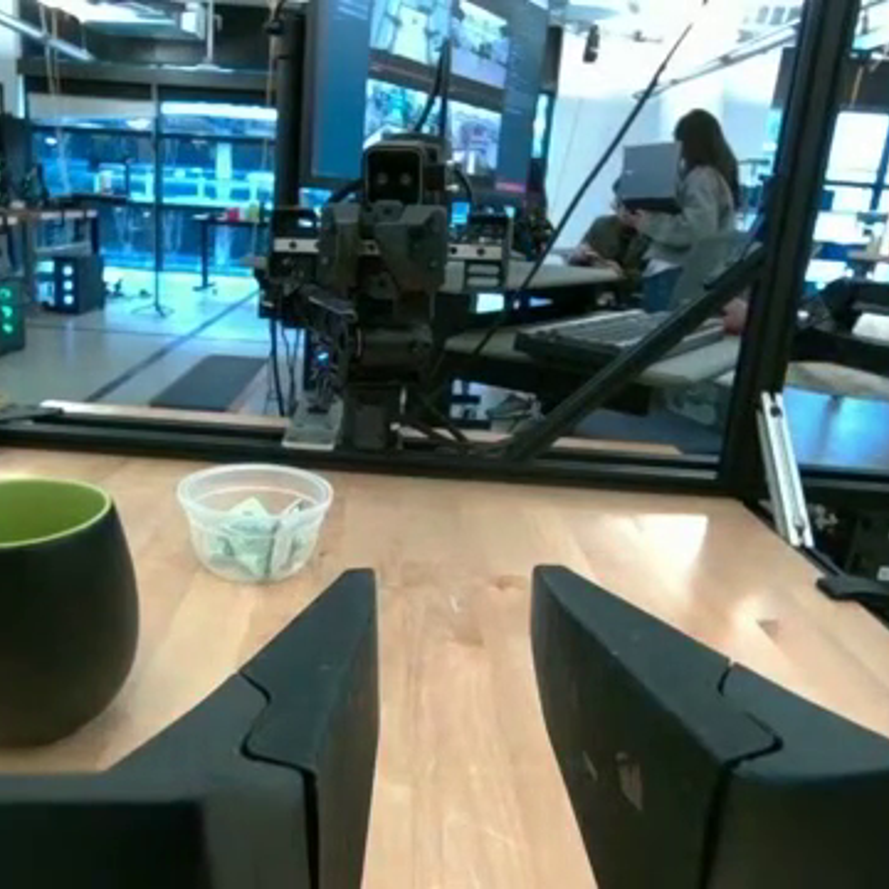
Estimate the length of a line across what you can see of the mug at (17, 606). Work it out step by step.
Actual size ≈ 12.3 cm
Opposite edges: (17, 480), (17, 744)
Size in pixels = 744 - 480 = 264 px
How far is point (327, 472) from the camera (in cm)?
76.1
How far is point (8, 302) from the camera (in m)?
5.239
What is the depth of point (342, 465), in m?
0.767
